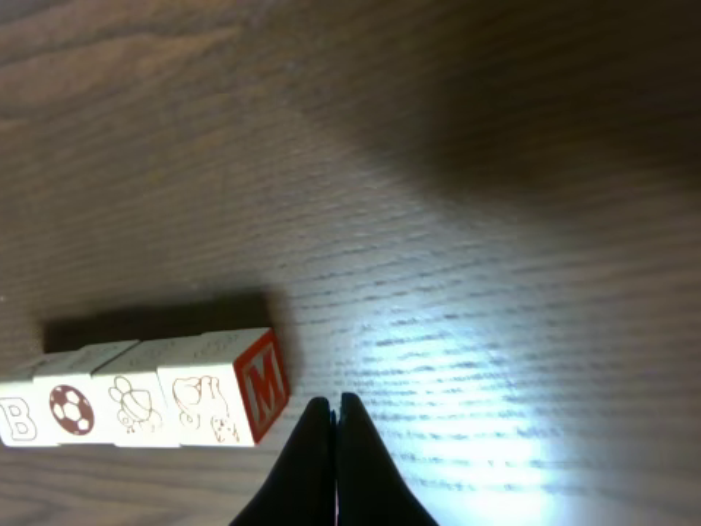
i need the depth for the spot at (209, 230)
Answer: About 6.6 in
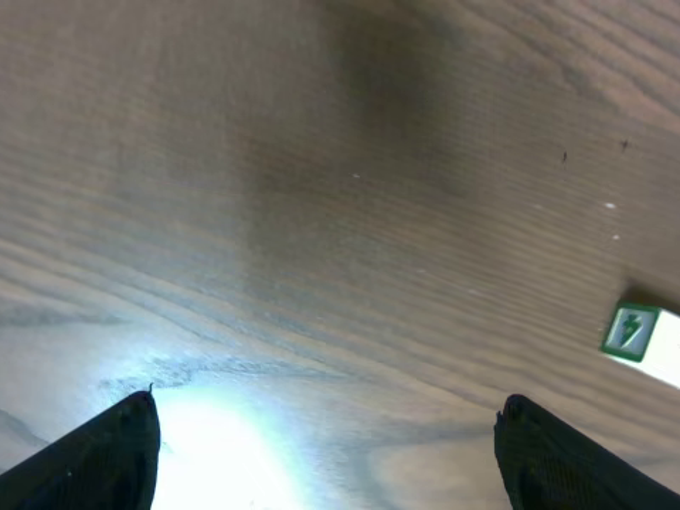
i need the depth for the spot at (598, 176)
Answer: About 10.1 in
